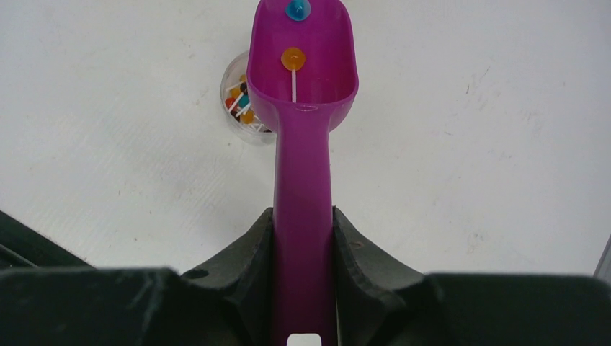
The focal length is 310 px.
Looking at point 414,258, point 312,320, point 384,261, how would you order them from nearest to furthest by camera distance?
point 384,261 < point 312,320 < point 414,258

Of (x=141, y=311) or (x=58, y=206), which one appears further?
(x=58, y=206)

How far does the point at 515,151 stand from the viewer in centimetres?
41.3

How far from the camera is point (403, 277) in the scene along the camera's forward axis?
7.0cm

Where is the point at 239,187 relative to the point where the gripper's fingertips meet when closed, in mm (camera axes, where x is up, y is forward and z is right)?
(5, 186, -70)

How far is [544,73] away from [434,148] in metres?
0.212

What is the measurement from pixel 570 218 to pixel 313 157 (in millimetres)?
464

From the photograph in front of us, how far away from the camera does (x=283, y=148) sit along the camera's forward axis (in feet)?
0.449

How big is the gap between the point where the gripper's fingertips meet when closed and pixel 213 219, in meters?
0.204

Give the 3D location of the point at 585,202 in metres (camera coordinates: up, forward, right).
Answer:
(-0.038, 0.429, 0.390)

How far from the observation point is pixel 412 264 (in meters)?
0.369

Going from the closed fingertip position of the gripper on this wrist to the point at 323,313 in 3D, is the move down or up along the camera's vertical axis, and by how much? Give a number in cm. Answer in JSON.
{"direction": "down", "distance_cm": 3.0}

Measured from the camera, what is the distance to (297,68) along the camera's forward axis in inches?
7.00

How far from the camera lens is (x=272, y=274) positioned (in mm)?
107

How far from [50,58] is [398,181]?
15.46 inches

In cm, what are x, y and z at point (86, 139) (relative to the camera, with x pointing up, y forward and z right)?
(3.6, 30.9, -22.0)

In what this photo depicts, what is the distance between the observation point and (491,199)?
39.9 cm

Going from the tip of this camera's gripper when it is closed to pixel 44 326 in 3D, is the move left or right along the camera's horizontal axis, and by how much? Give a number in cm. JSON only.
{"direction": "left", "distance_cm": 2.5}

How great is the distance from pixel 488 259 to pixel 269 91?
1.199 feet

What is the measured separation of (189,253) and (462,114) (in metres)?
0.370

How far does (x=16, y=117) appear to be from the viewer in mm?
298

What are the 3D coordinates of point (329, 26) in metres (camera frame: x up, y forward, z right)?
(0.092, 0.191, 0.015)

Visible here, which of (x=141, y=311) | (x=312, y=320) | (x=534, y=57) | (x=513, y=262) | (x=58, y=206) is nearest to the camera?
(x=141, y=311)

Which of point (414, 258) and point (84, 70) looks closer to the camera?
point (84, 70)

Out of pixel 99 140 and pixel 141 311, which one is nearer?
pixel 141 311

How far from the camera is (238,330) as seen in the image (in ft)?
0.199

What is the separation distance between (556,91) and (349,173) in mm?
334
